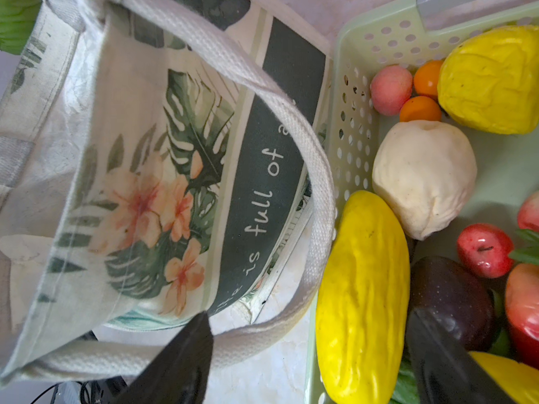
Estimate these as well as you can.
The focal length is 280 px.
Operator: If you read the photo like a line of Hebrew text, does the long yellow fruit near x=362, y=304 come before or after the middle?
Robot: before
Operator: A vertical line starts at the photo's centre and slides sideways. To cross the long yellow fruit near x=362, y=304 before reaching a side edge, which way should it slide, right or left?
Robot: right
Operator: To slide the dark purple fruit near x=451, y=300 to the nearest side edge of the photo, which way should it move, right or left?
Robot: right
